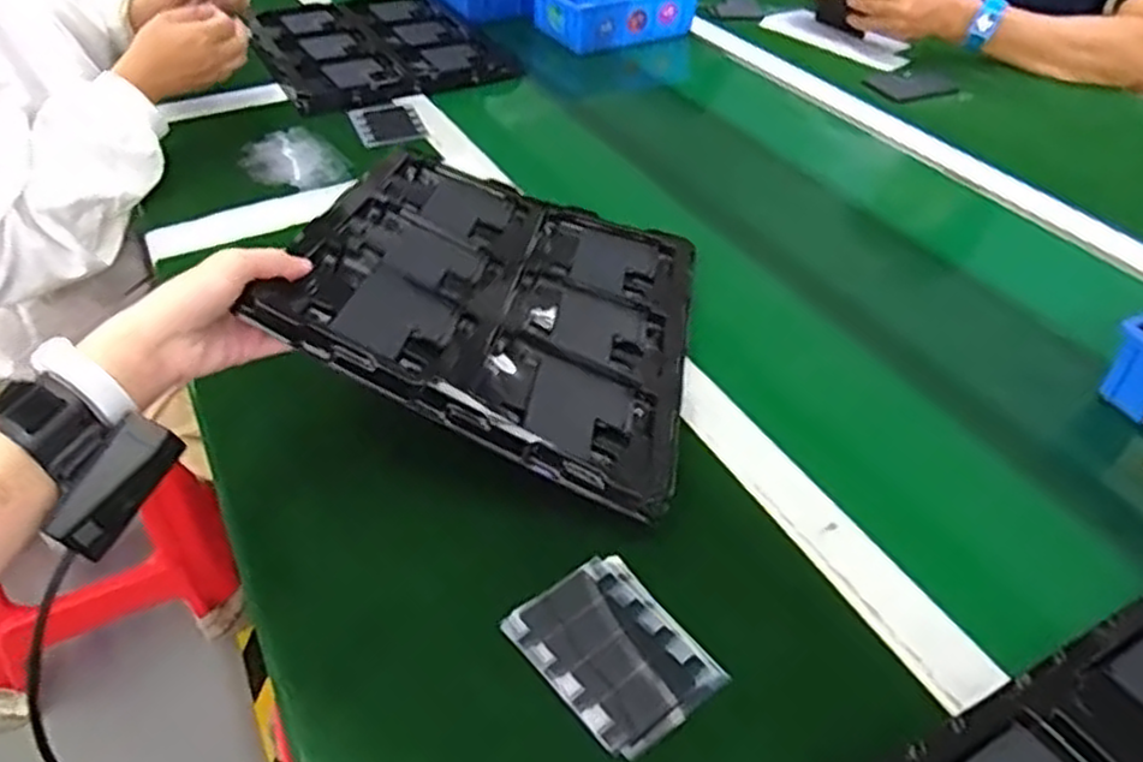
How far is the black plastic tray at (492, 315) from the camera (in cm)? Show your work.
Endpoints: (240, 299), (674, 495)
Actual span ~ 35.4 cm
Span in pixels = sqrt((674 - 240)**2 + (495 - 299)**2) = 476 px
Focal length ~ 860 px
Distance = focal length * actual span / span in pixels = 860 * 35.4 / 476 = 64.0 cm
